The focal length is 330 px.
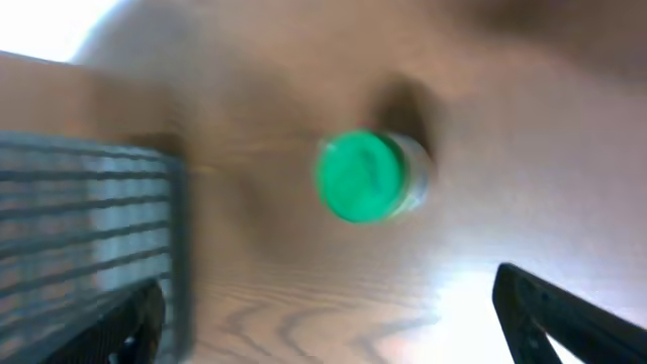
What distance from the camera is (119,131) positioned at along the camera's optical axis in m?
0.591

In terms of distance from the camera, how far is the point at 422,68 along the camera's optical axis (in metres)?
0.279

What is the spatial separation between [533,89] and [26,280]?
18.69 inches

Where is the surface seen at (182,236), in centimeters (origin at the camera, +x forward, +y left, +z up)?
(47.5, 20.0, -8.0)

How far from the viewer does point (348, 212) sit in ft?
0.758

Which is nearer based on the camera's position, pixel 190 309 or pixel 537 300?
pixel 537 300

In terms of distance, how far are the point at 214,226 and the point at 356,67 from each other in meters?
0.285

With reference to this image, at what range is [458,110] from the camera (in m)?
0.264

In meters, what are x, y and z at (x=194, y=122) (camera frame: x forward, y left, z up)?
(0.462, 0.178, 0.082)

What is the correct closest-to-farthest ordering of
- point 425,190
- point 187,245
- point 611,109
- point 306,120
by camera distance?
point 611,109 < point 425,190 < point 306,120 < point 187,245

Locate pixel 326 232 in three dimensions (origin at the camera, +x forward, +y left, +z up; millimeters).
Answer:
(346, -6, -54)

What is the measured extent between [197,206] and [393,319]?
30.8 centimetres

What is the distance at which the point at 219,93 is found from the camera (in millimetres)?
427

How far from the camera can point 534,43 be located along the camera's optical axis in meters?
0.233

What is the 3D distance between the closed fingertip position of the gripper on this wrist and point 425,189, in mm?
203

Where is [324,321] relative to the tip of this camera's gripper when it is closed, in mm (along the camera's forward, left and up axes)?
(261, -4, -118)

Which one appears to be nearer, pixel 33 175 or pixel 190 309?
pixel 33 175

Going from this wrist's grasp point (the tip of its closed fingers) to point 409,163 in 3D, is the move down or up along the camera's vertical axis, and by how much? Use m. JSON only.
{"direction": "up", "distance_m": 0.047}

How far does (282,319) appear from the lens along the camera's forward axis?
0.390m

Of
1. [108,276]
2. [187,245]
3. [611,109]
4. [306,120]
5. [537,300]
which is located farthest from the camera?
[187,245]

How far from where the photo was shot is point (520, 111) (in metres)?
0.240

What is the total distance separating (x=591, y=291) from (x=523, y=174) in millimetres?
91

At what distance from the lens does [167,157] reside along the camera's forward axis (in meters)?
0.464

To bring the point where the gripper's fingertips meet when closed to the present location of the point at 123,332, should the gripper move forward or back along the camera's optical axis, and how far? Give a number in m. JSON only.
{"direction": "back", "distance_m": 0.018}

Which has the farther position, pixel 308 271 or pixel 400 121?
pixel 308 271

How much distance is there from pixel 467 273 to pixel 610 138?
0.449 feet

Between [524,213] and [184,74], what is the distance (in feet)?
1.480
